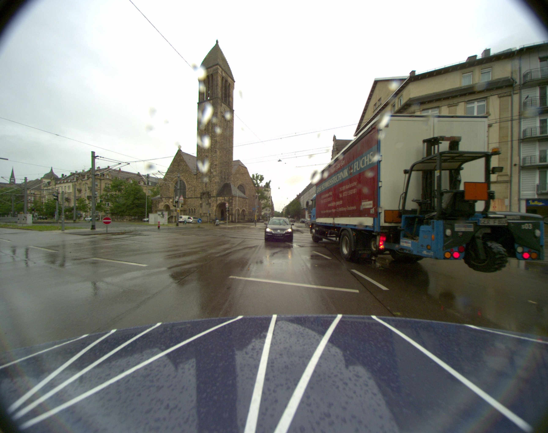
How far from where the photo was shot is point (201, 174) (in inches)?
2045

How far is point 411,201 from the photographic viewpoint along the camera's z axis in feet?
14.3

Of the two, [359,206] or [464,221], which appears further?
[359,206]

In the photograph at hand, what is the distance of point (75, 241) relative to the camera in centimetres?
1196

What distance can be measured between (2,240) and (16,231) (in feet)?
27.1

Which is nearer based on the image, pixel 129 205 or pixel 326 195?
pixel 326 195

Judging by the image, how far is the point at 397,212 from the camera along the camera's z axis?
433 centimetres

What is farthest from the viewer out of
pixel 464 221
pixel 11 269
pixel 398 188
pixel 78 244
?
pixel 78 244

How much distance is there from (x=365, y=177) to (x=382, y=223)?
1.40m

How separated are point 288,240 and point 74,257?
10.3 m

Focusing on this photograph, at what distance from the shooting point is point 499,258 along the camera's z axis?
3089 mm

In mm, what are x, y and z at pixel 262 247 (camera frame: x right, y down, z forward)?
(-682, 1522, 10108)

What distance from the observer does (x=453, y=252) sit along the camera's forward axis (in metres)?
3.16

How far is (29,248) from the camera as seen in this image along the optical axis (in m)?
9.71

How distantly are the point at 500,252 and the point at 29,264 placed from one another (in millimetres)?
13112

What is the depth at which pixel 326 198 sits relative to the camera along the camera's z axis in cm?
852

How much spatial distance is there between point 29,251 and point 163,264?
8.00 metres

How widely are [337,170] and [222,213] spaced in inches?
1944

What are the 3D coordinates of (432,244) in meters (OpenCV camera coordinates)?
(2.73, 0.45, 3.34)

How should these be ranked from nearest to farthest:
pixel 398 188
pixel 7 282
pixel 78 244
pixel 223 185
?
pixel 398 188, pixel 7 282, pixel 78 244, pixel 223 185

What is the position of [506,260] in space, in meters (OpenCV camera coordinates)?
(4.05, 0.72, 3.36)

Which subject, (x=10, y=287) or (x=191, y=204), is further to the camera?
(x=191, y=204)

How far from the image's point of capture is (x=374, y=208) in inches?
179
